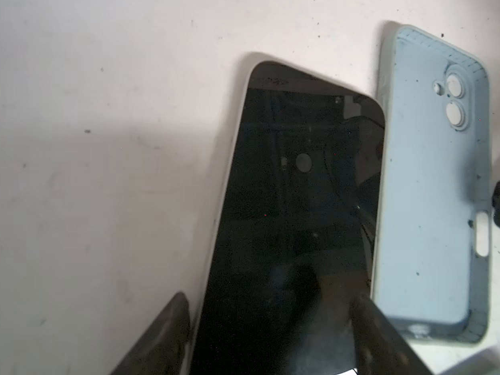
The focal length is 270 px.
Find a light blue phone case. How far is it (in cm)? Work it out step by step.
Location: (431, 269)
Edges: (429, 337), (436, 38)
Apparent span = sqrt((436 - 429)^2 + (337 - 38)^2) = 299 px
Physical span: about 15.5 cm
Distance = focal length * physical span / apparent span = 270 * 15.5 / 299 = 14.0 cm
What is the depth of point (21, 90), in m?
0.091
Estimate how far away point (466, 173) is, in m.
0.161
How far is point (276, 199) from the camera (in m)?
0.110
